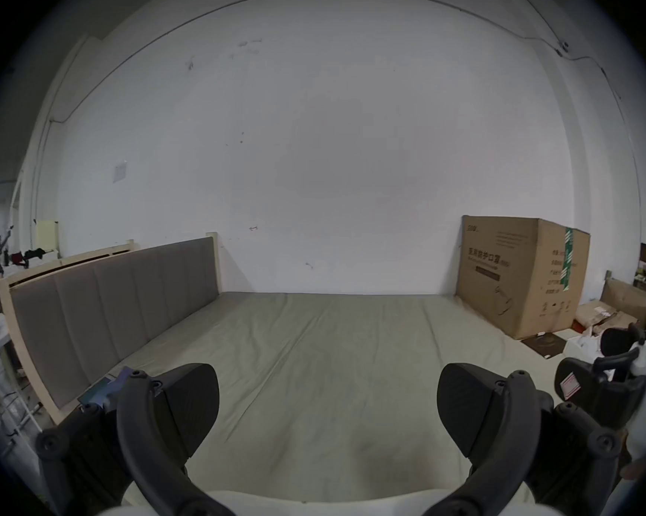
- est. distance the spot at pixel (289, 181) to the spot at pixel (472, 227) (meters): 1.062
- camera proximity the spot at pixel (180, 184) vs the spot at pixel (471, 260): spot at pixel (471, 260)
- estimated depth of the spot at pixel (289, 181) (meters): 1.129
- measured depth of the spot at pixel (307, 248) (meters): 1.187
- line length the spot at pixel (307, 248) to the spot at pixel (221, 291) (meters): 0.622
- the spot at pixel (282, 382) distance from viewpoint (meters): 0.488
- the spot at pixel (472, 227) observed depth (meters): 0.993
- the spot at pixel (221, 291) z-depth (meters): 1.239
